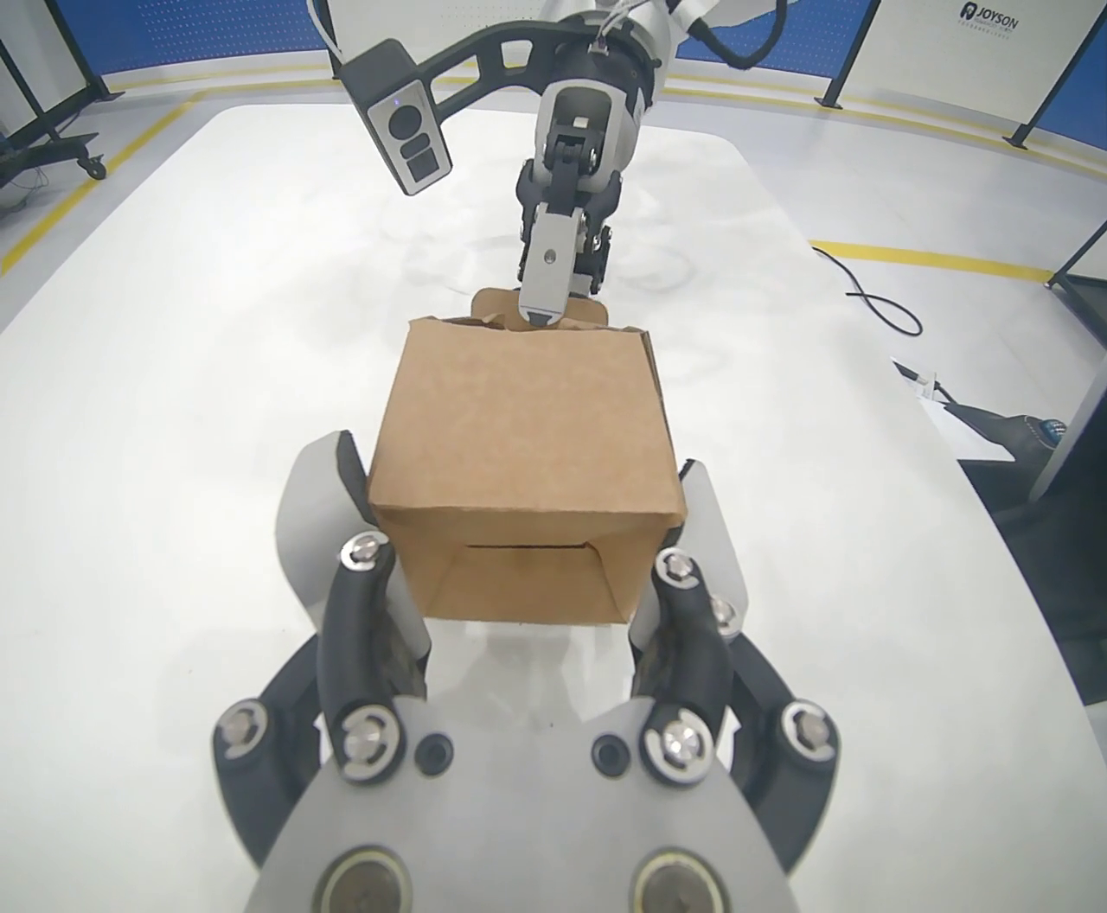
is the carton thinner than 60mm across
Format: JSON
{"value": false}
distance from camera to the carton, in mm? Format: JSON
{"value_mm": 116}
